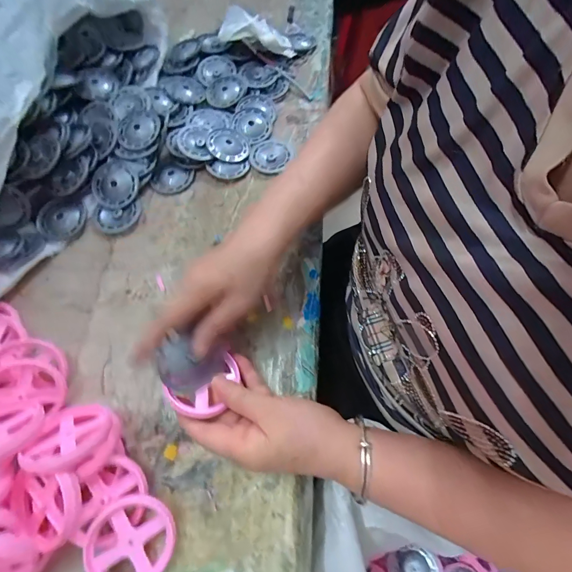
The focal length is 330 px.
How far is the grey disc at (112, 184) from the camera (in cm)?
41.0
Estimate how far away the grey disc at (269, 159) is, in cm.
43.7
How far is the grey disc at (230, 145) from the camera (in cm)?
43.6
